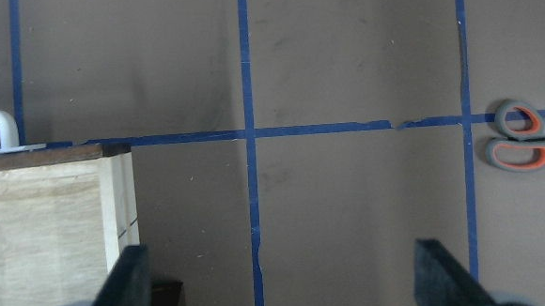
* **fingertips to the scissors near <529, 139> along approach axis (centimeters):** 32.3
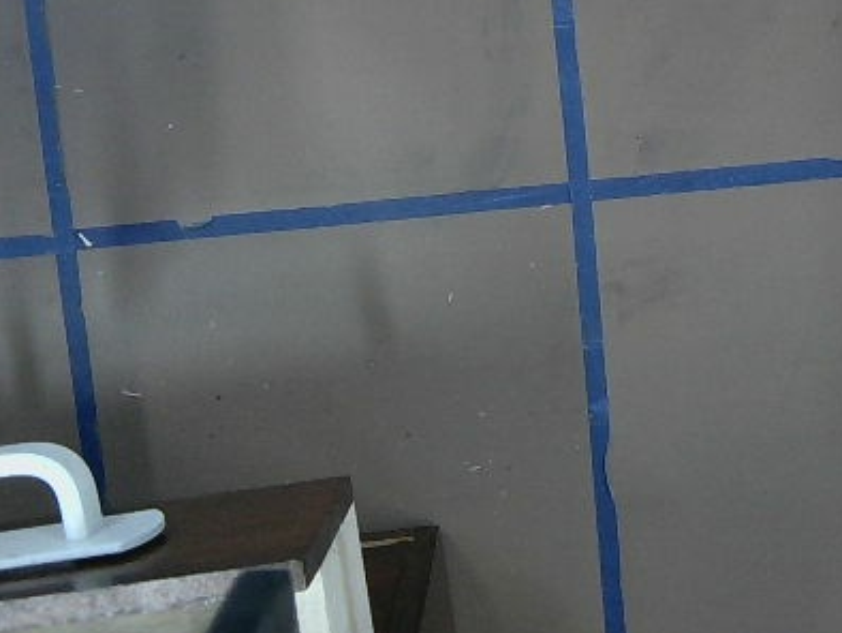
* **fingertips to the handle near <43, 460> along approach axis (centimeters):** 18.7
